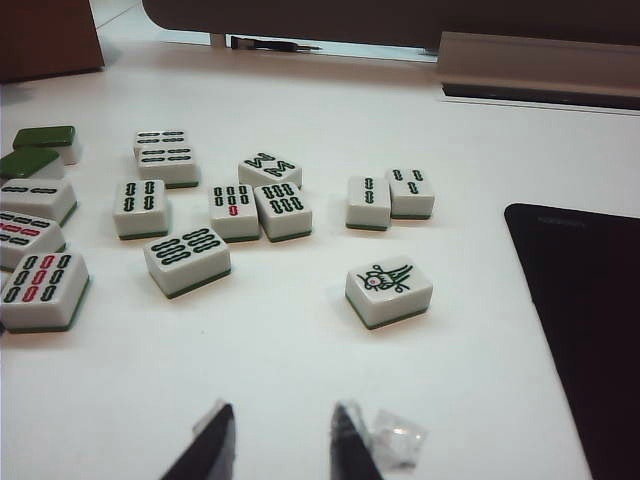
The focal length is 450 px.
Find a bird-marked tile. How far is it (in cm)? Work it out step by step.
Position in the image: (389, 290)
Edges: (350, 302), (427, 279)
Size in the image = sqrt((427 - 350)^2 + (302 - 279)^2) = 80 px
True size ≈ 4.8 cm
Distance = focal length * true size / size in the image = 450 * 4.8 / 80 = 27.0 cm
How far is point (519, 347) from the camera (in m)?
0.26
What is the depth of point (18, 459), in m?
0.20
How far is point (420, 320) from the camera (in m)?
0.28
